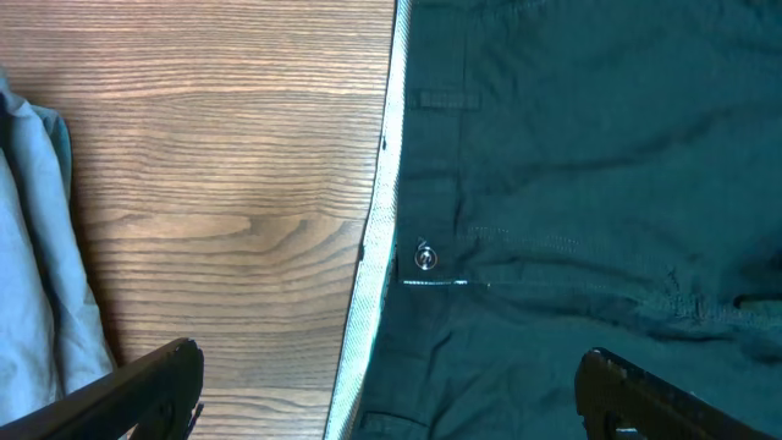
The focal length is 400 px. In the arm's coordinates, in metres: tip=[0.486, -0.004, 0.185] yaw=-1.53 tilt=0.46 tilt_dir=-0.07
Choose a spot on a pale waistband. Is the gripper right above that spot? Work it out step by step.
Pale waistband: at (373, 269)
Where the gripper would land: (376, 268)
Gap right in the picture ≈ -0.002 m
Gap up in the picture ≈ 0.000 m
Picture right, in the arm's axes = (cos(yaw), sin(yaw)) = (cos(-1.53), sin(-1.53)) = (0.041, -0.999)
Picture up, in the arm's axes = (-sin(yaw), cos(yaw)) = (0.999, 0.041)
Move = gap right × picture right + gap up × picture up = -0.002 × (0.041, -0.999) + 0.000 × (0.999, 0.041) = (0.000, 0.002) m
Target = tip + move = (0.486, -0.004) + (0.000, 0.002) = (0.486, -0.002) m
Length of the move = √(0.000² + 0.002²) = 0.002 m
Lined up (within 0.02 m)? 0.002 < 0.02, so yes
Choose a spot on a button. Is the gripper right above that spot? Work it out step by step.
Button: at (425, 257)
Where the gripper would land: (376, 268)
Gap right in the picture ≈ 0.035 m
Gap up in the picture ≈ 0.009 m
Picture right, in the arm's axes = (cos(yaw), sin(yaw)) = (cos(-1.53), sin(-1.53)) = (0.041, -0.999)
Picture up, in the arm's axes = (-sin(yaw), cos(yaw)) = (0.999, 0.041)
Move = gap right × picture right + gap up × picture up = 0.035 × (0.041, -0.999) + 0.009 × (0.999, 0.041) = (0.010, -0.035) m
Target = tip + move = (0.486, -0.004) + (0.010, -0.035) = (0.496, -0.039) m
Length of the move = √(0.010² + (-0.035)²) = 0.036 m
Lined up (within 0.02 m)? 0.036 ≥ 0.02, so no
